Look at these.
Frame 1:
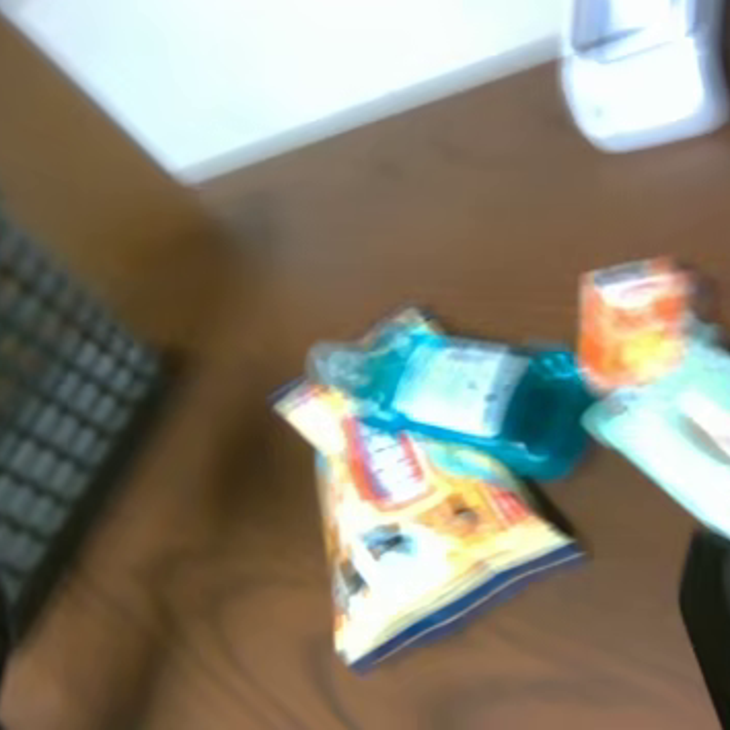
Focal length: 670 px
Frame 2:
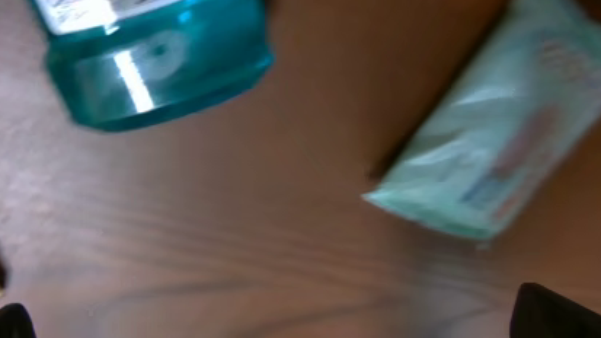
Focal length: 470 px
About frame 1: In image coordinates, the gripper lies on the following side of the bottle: left.
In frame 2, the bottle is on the left.
